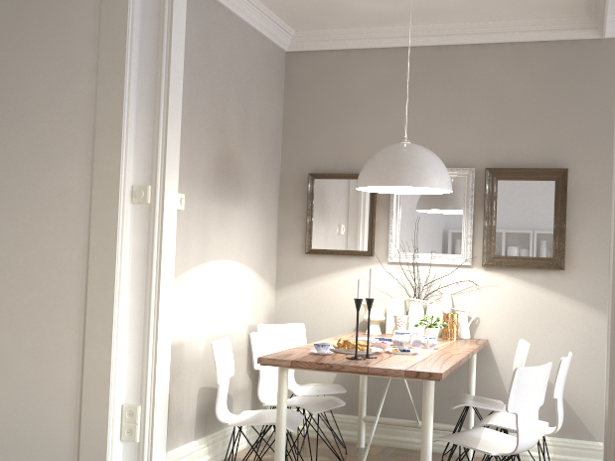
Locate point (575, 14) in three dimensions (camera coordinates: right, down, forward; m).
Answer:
(1.64, -1.33, 5.52)

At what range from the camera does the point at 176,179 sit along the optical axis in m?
4.23

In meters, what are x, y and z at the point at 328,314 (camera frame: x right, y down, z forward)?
(0.14, 0.58, 6.06)

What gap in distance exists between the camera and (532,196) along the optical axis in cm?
570

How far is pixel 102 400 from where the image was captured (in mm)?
4005

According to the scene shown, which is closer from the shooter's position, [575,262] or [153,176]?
[153,176]

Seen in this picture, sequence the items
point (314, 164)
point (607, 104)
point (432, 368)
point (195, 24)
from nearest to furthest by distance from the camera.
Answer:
point (432, 368)
point (195, 24)
point (607, 104)
point (314, 164)

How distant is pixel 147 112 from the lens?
13.6 feet

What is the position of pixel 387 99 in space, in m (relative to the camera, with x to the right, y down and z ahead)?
(0.54, -0.88, 6.00)

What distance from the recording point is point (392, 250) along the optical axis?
592 centimetres

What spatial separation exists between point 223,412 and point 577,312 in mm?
2420

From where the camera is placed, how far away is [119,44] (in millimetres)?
4055

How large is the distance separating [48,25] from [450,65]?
278cm

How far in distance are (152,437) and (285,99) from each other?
291cm

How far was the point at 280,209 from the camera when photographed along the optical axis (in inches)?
244

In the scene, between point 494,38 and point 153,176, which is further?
point 494,38

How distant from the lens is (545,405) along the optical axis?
18.5 feet

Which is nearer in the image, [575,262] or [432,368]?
[432,368]

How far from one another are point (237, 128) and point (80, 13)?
1.48 m

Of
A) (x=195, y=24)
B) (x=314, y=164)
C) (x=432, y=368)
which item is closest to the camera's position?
(x=432, y=368)

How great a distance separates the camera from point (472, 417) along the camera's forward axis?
220 inches

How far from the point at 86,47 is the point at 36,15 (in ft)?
1.10

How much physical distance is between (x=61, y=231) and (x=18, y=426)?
0.96 meters
